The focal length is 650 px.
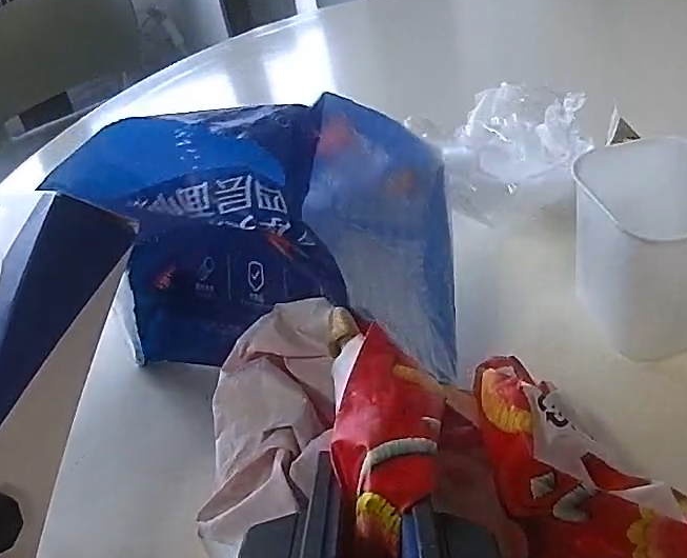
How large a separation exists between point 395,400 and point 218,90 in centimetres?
45.5

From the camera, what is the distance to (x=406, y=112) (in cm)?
41.3

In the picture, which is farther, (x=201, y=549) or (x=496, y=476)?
(x=201, y=549)

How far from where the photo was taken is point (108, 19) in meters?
1.33

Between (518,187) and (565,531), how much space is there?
20.0 cm

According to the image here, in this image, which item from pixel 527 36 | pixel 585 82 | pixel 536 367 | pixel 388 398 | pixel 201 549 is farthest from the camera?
pixel 527 36

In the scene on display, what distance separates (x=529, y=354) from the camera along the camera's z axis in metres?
0.23

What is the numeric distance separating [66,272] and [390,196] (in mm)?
96

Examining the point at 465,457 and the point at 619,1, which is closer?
the point at 465,457

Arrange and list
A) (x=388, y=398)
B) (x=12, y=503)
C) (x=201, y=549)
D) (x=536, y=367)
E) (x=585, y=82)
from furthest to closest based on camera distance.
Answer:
(x=585, y=82)
(x=536, y=367)
(x=201, y=549)
(x=12, y=503)
(x=388, y=398)

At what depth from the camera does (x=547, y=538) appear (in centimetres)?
11.5

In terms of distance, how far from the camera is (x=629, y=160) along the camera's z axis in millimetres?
224

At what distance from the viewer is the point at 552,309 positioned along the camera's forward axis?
0.818 feet

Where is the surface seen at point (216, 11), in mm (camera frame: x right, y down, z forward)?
(-435, -912, 2048)

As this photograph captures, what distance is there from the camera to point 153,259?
223 mm

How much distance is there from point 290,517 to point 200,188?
0.14 meters

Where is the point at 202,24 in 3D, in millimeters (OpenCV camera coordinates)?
(-525, -945, 2241)

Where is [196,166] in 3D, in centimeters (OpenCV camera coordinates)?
(-4.9, -3.7, 20.9)

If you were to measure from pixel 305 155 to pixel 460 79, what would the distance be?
27.6 centimetres

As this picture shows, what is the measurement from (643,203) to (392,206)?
0.11 metres

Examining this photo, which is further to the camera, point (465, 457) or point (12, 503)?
point (12, 503)

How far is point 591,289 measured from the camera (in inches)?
9.12

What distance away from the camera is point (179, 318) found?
9.04 inches
